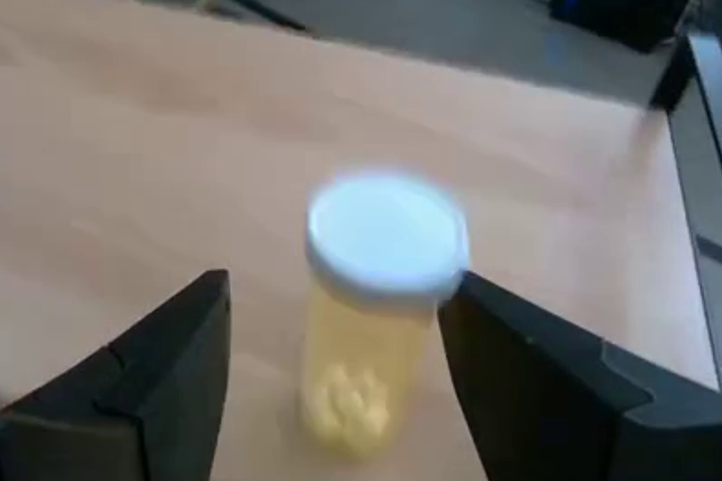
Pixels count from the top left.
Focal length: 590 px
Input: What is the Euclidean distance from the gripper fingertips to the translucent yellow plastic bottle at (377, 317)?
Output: 0.6 inches.
